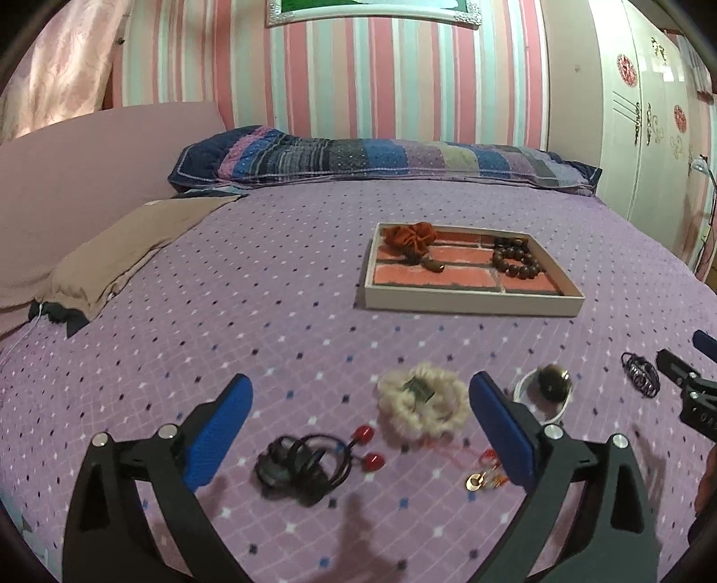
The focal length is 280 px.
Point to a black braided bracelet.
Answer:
[642,379]

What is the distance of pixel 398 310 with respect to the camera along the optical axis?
354 millimetres

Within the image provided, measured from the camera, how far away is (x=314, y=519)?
0.485 feet

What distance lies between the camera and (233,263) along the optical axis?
1.581ft

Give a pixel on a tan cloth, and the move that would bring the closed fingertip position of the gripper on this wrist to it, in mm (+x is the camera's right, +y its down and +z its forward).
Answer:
[134, 242], offset (-600, -173, 417)

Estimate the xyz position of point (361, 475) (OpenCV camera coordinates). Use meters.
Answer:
(0.002, 0.140, 0.181)

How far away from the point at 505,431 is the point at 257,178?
1.219m

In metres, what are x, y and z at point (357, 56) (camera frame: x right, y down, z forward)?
(-0.007, -1.444, 1.215)

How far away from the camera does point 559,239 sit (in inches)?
21.87

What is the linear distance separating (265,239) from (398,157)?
2.439ft

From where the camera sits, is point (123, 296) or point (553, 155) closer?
point (123, 296)

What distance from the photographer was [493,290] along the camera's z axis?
0.385 metres

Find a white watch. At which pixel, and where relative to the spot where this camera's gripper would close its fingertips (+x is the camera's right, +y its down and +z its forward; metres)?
(544, 390), offset (0.188, 0.063, 0.091)

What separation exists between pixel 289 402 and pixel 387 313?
0.168m

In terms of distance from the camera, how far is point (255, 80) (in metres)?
1.290

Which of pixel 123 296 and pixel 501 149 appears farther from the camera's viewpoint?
pixel 501 149

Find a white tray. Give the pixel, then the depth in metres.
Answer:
(466,302), 0.333 metres

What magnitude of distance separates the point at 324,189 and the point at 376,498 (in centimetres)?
93.8

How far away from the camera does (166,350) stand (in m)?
0.287

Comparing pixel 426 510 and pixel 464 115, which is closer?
pixel 426 510

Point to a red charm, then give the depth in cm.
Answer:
(485, 470), 17.1 cm

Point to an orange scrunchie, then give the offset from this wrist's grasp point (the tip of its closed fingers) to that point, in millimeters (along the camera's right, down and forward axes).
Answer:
[410,237], offset (91, -134, 342)

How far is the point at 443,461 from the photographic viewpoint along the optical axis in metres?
0.185
